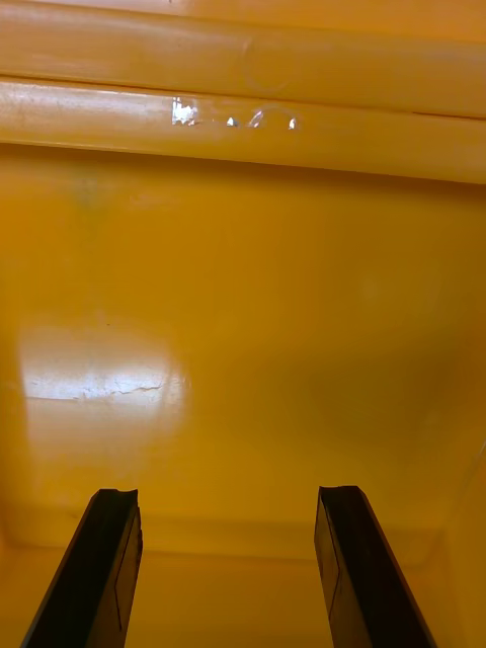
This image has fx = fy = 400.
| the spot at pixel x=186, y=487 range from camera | 25.1 centimetres |
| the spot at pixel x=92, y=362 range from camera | 21.0 centimetres |
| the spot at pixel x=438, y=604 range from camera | 25.9 centimetres |
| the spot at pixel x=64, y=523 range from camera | 26.9 centimetres |
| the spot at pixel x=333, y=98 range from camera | 9.8 centimetres |
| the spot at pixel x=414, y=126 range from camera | 10.0 centimetres |
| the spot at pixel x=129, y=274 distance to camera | 18.7 centimetres |
